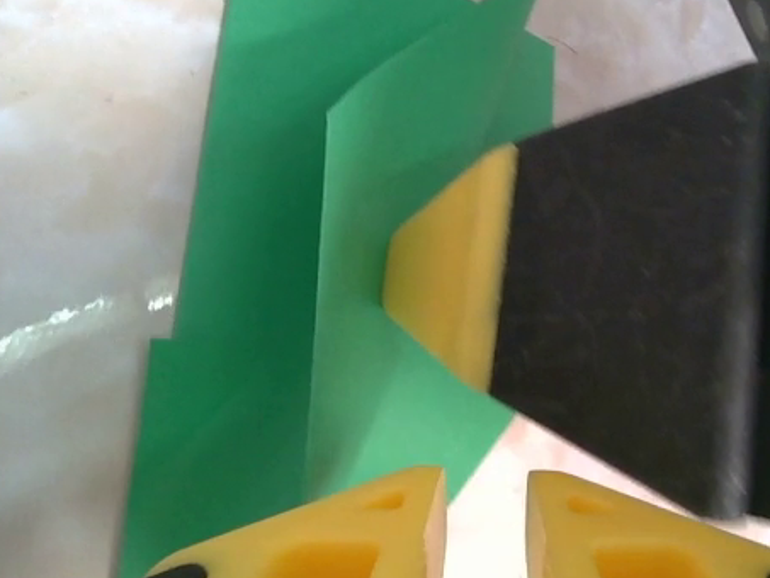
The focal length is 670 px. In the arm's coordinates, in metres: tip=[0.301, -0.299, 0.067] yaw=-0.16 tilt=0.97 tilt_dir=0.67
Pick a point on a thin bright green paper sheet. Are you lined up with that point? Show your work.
Thin bright green paper sheet: pixel (337, 109)
Where the gripper would land, going straight down: (489, 499)
Gap right in the picture ~ -0.004 m
Gap up in the picture ~ 0.069 m
Picture right, in the arm's axes = (cos(yaw), sin(yaw)) = (cos(-0.16), sin(-0.16)) = (0.987, -0.159)
Picture up, in the arm's axes = (-sin(yaw), cos(yaw)) = (0.159, 0.987)
Move = gap right * picture right + gap up * picture up = -0.004 * (0.987, -0.159) + 0.069 * (0.159, 0.987) = (0.007, 0.069) m
Goal = tip + move = (0.301, -0.299) + (0.007, 0.069) = (0.308, -0.230) m
Length of the move = sqrt(0.007**2 + 0.069**2) = 0.069 m
Lined up (within 0.02 m)? 0.069 >= 0.02, so no
